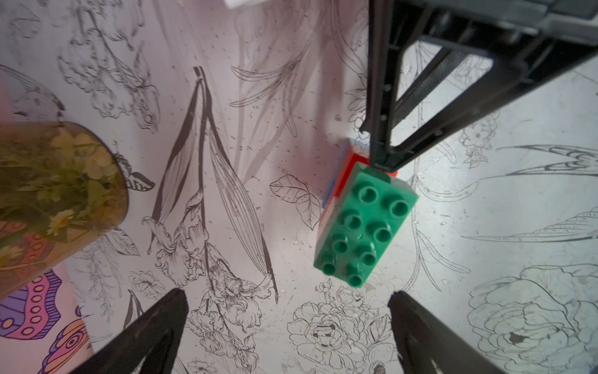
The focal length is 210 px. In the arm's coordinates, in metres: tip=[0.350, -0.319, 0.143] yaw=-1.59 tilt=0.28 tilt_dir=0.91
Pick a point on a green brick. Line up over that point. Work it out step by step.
Green brick: at (377, 200)
Going straight down, the gripper lands at: (318, 196)
Error right in the image ≈ 0.038 m
Error up in the image ≈ 0.038 m
Image right, in the arm's axes = (cos(yaw), sin(yaw)) = (cos(-1.59), sin(-1.59)) = (-0.019, -1.000)
Image up, in the arm's axes = (-sin(yaw), cos(yaw)) = (1.000, -0.019)
Move = error right × image right + error up × image up = 0.038 × (-0.019, -1.000) + 0.038 × (1.000, -0.019) = (0.037, -0.039) m
New position = tip + move = (0.350, -0.319) + (0.037, -0.039) = (0.387, -0.358) m
Distance to move = √(0.037² + (-0.039)²) = 0.054 m
Lined up before moving (within 0.02 m)? 0.054 ≥ 0.02, so no
